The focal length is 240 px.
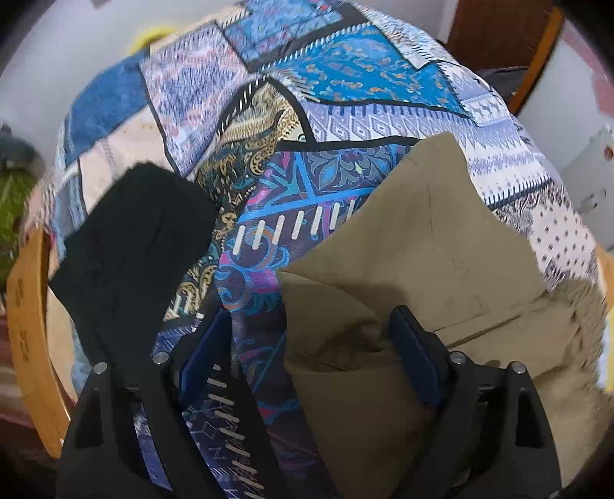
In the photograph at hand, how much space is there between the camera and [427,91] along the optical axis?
198mm

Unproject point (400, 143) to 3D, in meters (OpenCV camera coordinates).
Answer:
(0.067, -0.076, 0.151)

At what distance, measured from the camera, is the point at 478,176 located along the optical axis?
0.20 metres

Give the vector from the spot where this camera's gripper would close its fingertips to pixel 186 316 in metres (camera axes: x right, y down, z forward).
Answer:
(-0.081, 0.012, 0.008)

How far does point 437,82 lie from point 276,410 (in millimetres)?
398

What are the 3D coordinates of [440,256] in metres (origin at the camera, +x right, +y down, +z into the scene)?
(0.075, 0.005, 0.119)

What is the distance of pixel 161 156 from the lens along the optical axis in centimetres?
26.9

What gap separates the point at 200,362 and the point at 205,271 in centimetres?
7.2

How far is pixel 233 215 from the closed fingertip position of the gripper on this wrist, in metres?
0.08

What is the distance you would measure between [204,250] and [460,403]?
0.16m

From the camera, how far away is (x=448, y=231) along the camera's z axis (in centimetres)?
12.5

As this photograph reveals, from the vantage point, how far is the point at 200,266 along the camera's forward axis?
0.462 ft

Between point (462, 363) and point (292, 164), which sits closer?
point (462, 363)

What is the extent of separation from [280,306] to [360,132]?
123mm

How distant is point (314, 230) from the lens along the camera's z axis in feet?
0.39

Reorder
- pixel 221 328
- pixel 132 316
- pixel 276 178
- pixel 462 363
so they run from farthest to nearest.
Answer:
pixel 132 316 > pixel 276 178 > pixel 221 328 > pixel 462 363

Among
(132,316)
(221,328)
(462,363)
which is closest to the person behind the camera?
(462,363)

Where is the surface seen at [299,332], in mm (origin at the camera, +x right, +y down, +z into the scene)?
(-4, 38, 100)

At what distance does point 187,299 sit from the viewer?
14.2 cm

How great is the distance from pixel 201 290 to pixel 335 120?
14.2 centimetres

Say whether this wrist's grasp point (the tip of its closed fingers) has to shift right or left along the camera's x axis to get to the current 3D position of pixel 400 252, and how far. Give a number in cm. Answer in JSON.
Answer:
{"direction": "right", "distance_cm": 4.8}

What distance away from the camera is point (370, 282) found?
0.11 metres

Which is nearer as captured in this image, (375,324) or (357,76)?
(375,324)

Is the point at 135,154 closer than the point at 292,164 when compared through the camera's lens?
No

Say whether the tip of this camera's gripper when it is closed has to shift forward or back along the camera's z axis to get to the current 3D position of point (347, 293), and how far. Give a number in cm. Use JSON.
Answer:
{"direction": "back", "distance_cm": 2.2}

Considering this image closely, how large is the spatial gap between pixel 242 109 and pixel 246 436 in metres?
0.26

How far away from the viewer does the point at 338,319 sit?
0.10 m
